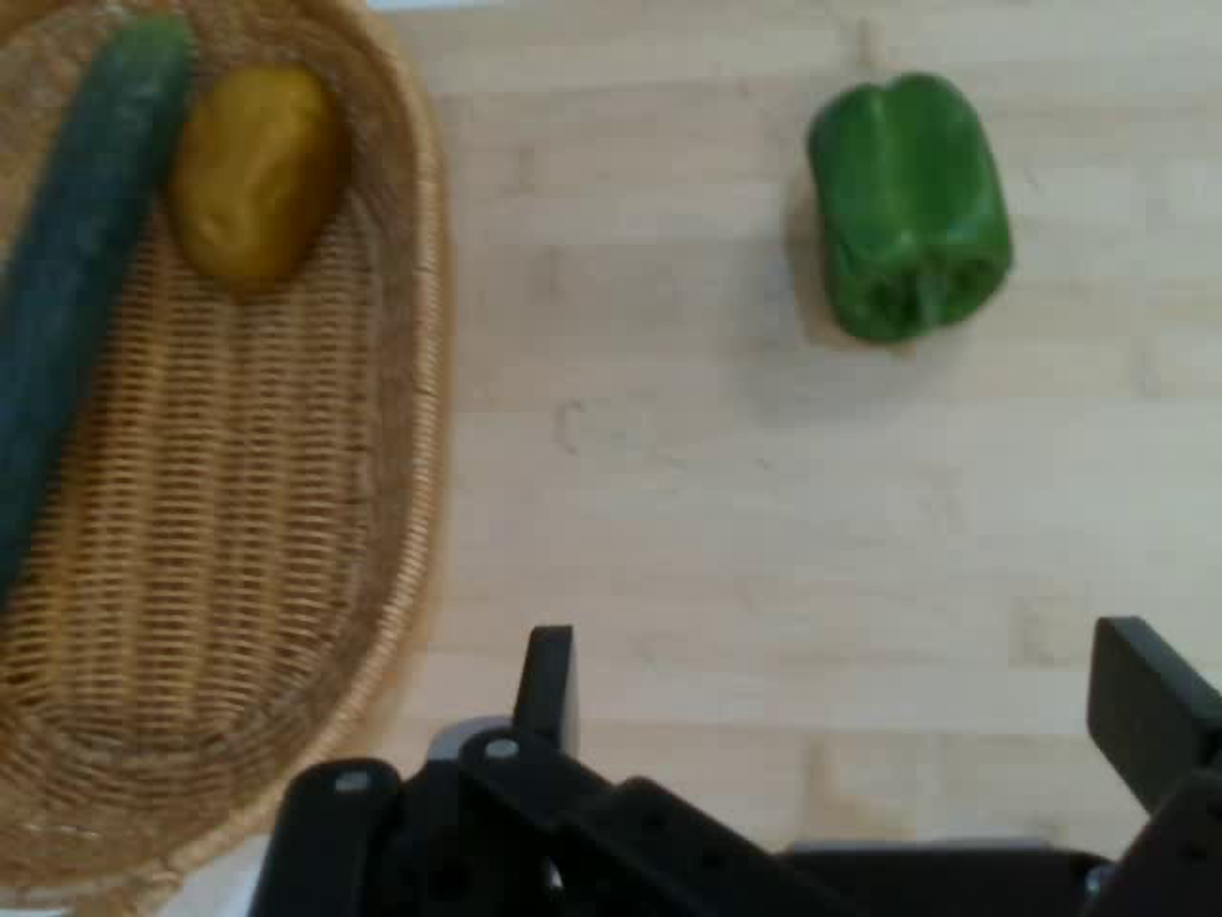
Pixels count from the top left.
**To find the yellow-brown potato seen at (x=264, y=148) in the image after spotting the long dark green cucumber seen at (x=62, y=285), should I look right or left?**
right

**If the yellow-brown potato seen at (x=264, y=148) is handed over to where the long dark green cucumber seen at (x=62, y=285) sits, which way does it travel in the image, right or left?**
left

